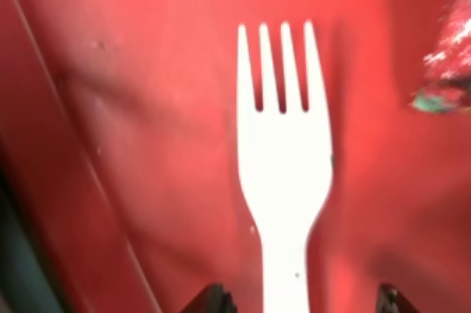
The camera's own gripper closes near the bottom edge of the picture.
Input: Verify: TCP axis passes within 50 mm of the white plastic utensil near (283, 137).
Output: yes
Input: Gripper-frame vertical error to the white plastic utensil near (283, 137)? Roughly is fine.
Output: up: 0.02 m
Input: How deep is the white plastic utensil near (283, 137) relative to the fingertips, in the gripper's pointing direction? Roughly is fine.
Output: ~0.04 m
